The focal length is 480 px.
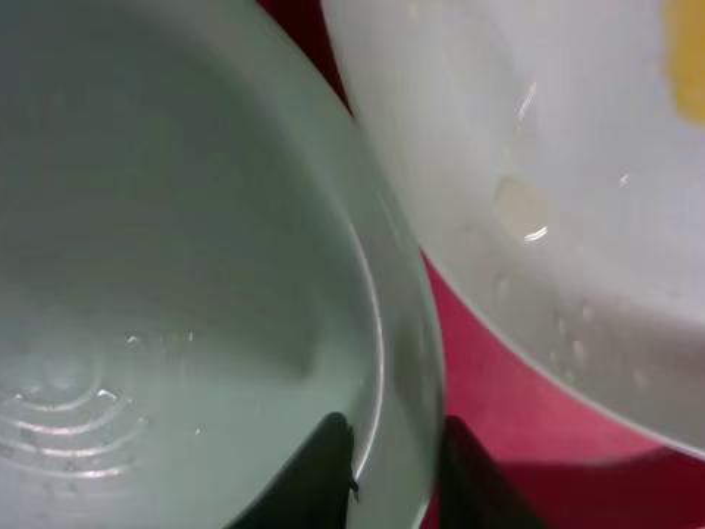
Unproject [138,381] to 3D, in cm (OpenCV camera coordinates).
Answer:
(-5.4, 3.0, 12.6)

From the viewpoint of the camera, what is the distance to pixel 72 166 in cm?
10.8

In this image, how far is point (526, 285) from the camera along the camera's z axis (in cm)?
8.8

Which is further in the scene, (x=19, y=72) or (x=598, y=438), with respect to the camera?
(x=598, y=438)

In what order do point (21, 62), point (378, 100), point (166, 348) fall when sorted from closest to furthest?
1. point (378, 100)
2. point (21, 62)
3. point (166, 348)

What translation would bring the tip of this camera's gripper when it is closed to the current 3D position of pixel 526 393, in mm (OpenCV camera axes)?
(37, -2, 24)

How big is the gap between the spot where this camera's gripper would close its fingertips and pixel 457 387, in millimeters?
33

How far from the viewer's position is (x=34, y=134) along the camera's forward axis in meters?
0.10

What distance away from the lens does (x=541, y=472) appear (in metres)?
0.13

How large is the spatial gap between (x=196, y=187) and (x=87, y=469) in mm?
87

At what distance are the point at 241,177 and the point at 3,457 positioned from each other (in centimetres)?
10.6

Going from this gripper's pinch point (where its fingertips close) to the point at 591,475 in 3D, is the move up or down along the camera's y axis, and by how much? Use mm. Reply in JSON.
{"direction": "down", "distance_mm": 24}

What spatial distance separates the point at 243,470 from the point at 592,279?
9.9 cm

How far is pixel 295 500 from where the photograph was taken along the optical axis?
6.2cm

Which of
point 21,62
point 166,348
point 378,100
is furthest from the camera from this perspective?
point 166,348

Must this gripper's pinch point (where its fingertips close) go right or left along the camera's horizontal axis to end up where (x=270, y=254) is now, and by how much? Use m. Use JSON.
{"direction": "left", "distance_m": 0.025}

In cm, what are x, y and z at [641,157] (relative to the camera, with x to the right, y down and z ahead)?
(5.2, -1.9, 8.1)

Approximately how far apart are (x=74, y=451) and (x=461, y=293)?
0.385ft

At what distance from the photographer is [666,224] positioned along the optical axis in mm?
85

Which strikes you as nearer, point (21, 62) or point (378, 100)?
point (378, 100)

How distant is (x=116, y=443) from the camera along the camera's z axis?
0.13 m

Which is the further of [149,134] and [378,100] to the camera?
[149,134]

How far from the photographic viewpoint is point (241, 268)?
0.365 feet

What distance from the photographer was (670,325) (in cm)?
8.9

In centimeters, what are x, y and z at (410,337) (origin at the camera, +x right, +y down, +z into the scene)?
(1.3, 1.6, 10.2)

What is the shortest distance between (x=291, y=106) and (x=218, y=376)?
6.9 centimetres
